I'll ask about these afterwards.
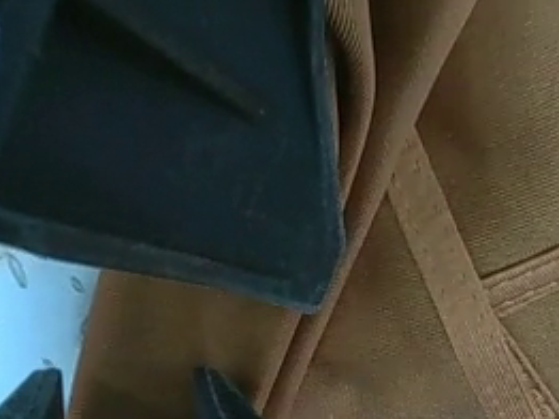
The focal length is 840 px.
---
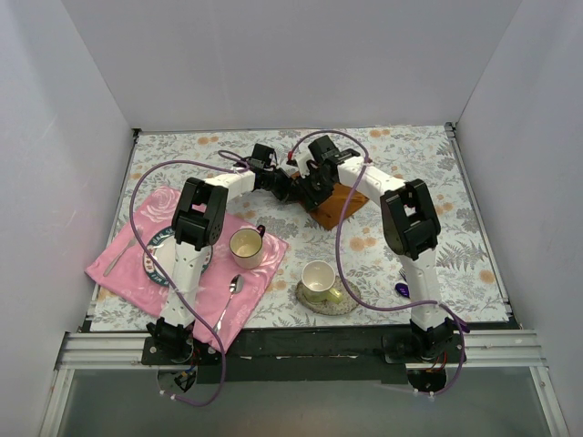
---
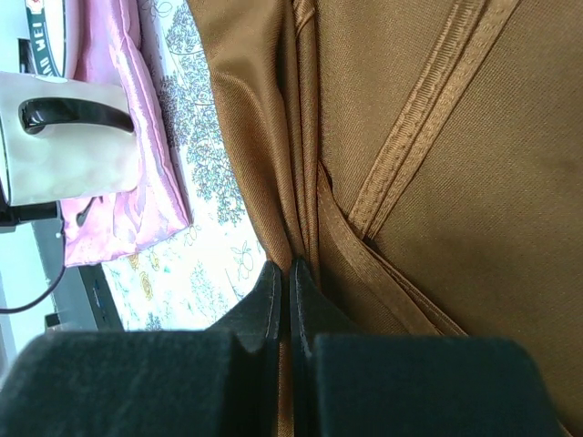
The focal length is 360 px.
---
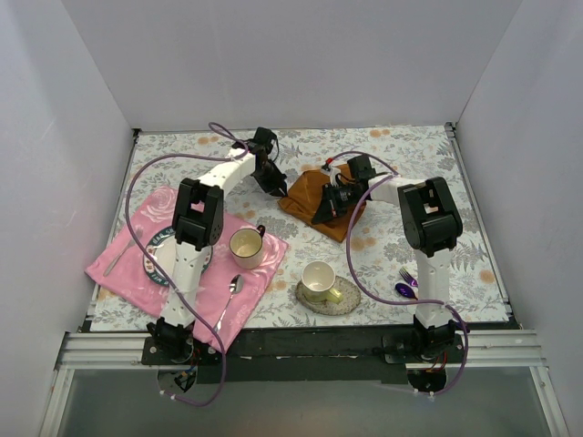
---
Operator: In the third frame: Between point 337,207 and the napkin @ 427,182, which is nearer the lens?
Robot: the napkin @ 427,182
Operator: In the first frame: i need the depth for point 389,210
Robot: 14.9 cm
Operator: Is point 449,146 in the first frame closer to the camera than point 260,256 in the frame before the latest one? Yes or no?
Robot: yes
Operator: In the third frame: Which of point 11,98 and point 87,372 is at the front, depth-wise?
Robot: point 87,372
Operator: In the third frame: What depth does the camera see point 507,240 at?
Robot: 9.4 cm
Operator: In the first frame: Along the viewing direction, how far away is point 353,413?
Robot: 16.3 cm
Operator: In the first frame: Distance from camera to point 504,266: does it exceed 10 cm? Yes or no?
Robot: yes
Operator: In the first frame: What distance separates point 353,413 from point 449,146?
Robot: 5.4 cm
